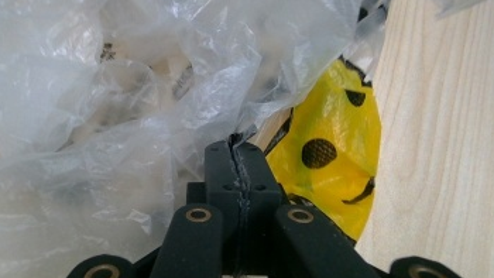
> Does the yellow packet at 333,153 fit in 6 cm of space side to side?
yep
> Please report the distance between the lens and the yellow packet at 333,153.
~0.094 m
